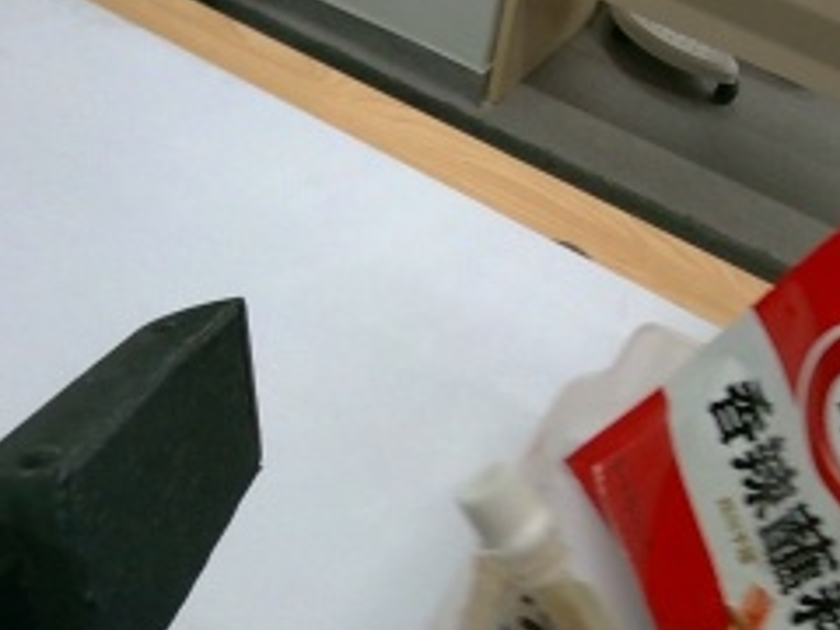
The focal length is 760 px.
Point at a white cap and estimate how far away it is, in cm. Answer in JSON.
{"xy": [505, 509], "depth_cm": 17.8}
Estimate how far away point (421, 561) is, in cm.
33.3
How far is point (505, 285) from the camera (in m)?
0.464
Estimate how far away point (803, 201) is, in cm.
170.0
